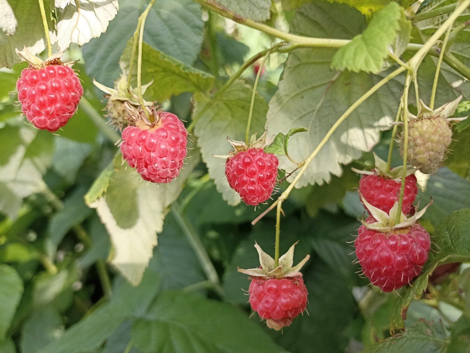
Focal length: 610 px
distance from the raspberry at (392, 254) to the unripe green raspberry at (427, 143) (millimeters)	31
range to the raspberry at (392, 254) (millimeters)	162
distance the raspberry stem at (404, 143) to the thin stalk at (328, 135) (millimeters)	20
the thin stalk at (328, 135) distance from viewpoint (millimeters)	163
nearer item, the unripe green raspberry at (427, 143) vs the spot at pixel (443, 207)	unripe green raspberry at (427, 143)
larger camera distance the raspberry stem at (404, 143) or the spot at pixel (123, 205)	spot at pixel (123, 205)
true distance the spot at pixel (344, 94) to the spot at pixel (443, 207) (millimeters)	63
